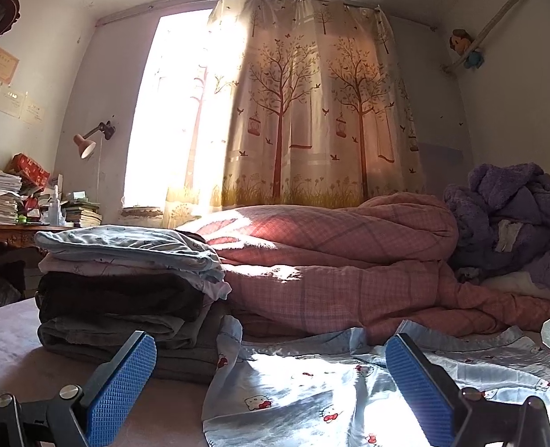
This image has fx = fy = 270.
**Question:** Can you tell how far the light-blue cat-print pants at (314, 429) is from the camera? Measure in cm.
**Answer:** Looks like 19.6 centimetres.

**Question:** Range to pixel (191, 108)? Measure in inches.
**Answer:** The camera is 56.0 inches from pixel (191, 108).

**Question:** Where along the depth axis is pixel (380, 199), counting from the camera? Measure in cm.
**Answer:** 67.5 centimetres.

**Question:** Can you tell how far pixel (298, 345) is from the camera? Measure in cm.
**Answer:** Approximately 42.5 centimetres.

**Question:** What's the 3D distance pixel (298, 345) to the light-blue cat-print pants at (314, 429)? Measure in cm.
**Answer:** It's about 22.9 centimetres.

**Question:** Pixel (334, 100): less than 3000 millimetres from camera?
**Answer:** yes

